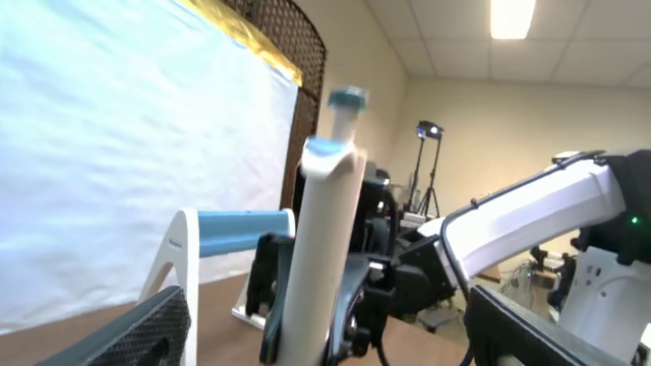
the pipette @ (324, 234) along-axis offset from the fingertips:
0.05 m
